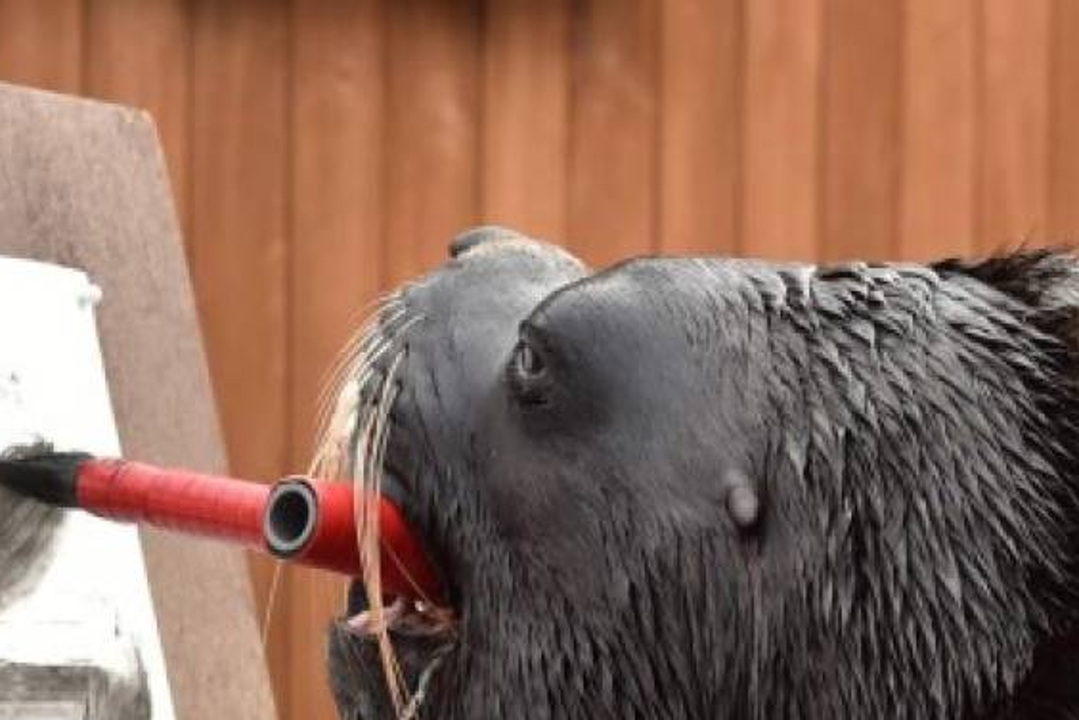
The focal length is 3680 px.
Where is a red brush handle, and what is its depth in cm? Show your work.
Position in the image: (175, 498)
Opposite edges: (75, 479), (261, 517)
Apparent size = sqrt((261 - 75)^2 + (517 - 479)^2) = 190 px
True size ≈ 10.1 cm
Distance from the camera = focal length * true size / apparent size = 3680 * 10.1 / 190 = 195.6 cm
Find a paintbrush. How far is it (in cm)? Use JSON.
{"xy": [228, 514], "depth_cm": 190.3}
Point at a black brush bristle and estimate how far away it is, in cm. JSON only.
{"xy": [33, 475], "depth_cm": 209.3}
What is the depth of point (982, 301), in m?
1.77
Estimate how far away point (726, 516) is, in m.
1.75
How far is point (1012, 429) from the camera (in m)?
1.73
